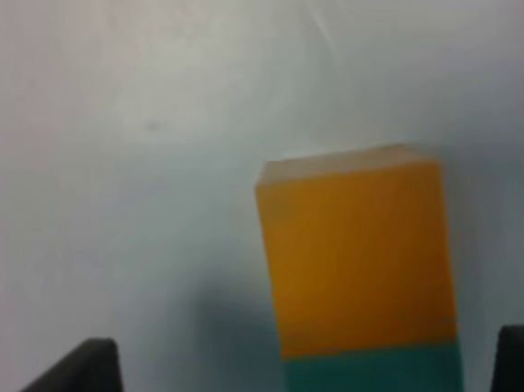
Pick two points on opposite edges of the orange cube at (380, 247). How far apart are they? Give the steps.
Physical size ≈ 3.6 cm
Endpoints: (268, 261), (446, 240)
Size in pixels = √((446 − 268)² + (261 − 240)²) = 179 px
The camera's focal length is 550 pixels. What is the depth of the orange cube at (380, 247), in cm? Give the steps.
Distance = focal length × physical size / size in pixels = 550 × 3.6 / 179 = 11.1 cm
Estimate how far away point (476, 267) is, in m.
0.157
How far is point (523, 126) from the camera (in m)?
0.149
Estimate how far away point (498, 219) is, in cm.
15.4
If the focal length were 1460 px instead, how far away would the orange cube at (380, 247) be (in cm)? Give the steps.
Distance = focal length × physical size / size in pixels = 1460 × 3.6 / 179 = 29.4 cm
